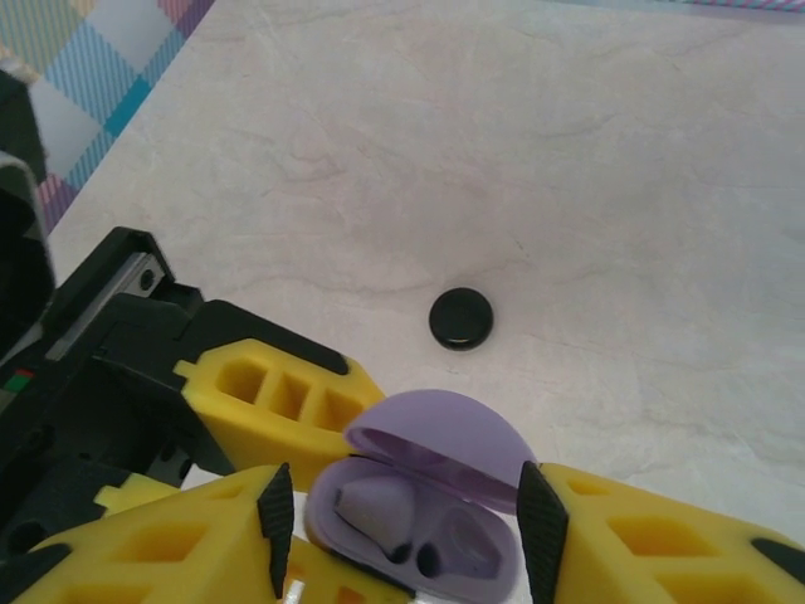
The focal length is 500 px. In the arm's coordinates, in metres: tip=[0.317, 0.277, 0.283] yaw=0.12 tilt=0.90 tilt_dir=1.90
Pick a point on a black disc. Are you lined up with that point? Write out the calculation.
Black disc: at (459, 318)
Spot straight below the gripper: (422, 494)
Gap right in the picture: about -0.023 m (as if seen from straight overhead; perspective puts the point's pixel right of the landing spot)
Gap up in the picture: about 0.136 m
Picture right, in the arm's axes = (cos(yaw), sin(yaw)) = (cos(0.12), sin(0.12)) = (0.993, 0.120)
Picture up, in the arm's axes = (-sin(yaw), cos(yaw)) = (-0.120, 0.993)
Move = gap right * picture right + gap up * picture up = -0.023 * (0.993, 0.120) + 0.136 * (-0.120, 0.993) = (-0.039, 0.132) m
New position = tip + move = (0.317, 0.277) + (-0.039, 0.132) = (0.278, 0.409) m
Distance to move = sqrt((-0.039)^2 + 0.132^2) = 0.138 m
Lined up (within 0.02 m)? 0.138 >= 0.02, so no
